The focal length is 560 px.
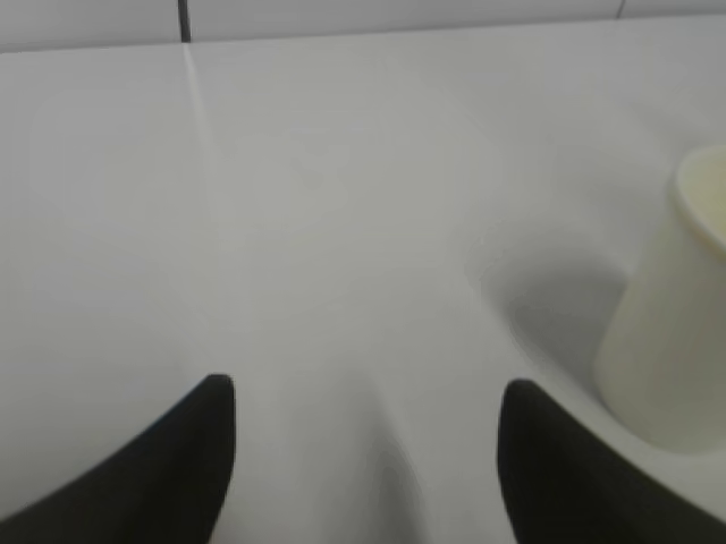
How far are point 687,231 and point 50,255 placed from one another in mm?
232

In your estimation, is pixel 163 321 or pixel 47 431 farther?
pixel 163 321

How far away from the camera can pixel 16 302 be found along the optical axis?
0.21m

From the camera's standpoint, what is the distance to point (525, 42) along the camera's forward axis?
48.1 centimetres

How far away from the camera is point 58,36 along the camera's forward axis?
0.36 metres

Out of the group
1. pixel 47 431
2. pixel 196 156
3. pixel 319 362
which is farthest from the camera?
pixel 196 156

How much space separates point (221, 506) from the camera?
10.9 cm

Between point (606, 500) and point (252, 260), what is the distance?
7.40 inches

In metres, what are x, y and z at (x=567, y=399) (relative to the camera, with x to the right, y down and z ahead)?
(0.075, 0.054, 0.206)

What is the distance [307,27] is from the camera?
1.386 feet

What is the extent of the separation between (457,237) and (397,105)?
13.5 centimetres

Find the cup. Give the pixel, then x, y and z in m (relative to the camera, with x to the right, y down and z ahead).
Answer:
(669, 341), at (0.097, 0.028, 0.178)

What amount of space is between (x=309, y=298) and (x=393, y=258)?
0.153 ft

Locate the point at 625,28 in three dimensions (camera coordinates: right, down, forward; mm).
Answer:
(250, -214, 535)

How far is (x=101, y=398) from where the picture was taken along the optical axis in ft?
0.60

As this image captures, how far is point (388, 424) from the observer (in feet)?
0.62

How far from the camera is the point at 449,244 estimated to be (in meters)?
0.27

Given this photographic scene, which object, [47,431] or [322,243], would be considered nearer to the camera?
[47,431]
